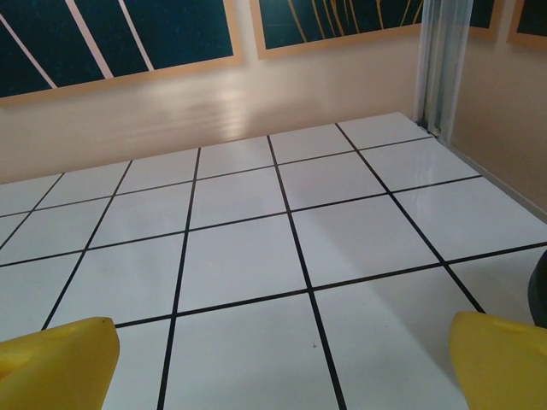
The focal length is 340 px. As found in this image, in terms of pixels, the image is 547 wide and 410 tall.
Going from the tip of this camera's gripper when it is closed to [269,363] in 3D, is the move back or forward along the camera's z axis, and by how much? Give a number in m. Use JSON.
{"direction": "forward", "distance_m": 0.109}

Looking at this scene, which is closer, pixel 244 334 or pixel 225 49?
pixel 244 334

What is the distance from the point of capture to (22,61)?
412mm

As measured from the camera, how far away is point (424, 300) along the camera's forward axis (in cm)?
22.3

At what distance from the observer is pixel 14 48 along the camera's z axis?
405 millimetres

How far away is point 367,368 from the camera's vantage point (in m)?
0.191

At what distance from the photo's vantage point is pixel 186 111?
0.470 meters

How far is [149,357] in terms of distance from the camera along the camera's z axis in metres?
0.217

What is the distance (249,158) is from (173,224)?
144 millimetres

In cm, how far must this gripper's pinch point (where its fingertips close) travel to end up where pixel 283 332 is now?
13.4

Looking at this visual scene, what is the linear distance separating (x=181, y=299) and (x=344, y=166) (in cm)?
23.0

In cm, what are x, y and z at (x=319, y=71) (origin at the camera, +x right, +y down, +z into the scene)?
(6.3, -18.8, 46.2)

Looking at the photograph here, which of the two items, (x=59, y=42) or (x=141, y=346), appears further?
(x=59, y=42)

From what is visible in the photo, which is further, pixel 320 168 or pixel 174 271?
pixel 320 168

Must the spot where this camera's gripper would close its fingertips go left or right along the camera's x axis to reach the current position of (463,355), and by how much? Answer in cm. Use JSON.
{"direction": "right", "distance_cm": 4.7}

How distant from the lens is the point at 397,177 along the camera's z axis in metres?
0.351

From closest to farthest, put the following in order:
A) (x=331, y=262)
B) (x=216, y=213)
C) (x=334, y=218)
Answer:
1. (x=331, y=262)
2. (x=334, y=218)
3. (x=216, y=213)

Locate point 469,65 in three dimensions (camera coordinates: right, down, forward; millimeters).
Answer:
(249, -182, 423)

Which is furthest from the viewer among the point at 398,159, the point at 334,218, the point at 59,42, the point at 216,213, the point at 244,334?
the point at 59,42

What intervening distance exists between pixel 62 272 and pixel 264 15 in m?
0.367

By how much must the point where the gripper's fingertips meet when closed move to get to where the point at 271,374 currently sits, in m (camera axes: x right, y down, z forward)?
(-0.003, 0.063, 0.103)

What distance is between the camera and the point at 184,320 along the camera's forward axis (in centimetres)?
23.8

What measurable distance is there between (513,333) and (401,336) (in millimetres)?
142

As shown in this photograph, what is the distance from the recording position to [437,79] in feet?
1.521

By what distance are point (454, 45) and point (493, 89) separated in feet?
0.274

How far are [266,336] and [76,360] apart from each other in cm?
15.5

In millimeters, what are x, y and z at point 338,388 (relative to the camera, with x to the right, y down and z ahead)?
(36, 99, 185)
